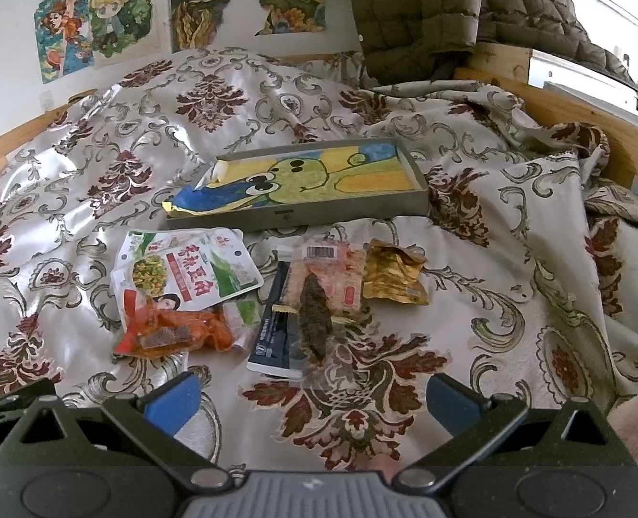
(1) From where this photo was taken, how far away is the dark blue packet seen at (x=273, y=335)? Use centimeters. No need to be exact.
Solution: approximately 31 cm
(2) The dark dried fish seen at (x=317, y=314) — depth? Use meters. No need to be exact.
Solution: approximately 0.30 m
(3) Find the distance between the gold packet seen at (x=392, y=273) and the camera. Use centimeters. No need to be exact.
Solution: approximately 36 cm
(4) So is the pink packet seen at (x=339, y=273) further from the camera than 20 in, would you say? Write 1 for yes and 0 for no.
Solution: 0
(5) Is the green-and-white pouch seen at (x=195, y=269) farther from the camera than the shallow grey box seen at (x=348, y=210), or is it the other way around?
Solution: the shallow grey box
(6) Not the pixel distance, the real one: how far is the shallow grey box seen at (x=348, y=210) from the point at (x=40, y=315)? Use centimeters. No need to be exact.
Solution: approximately 40 cm
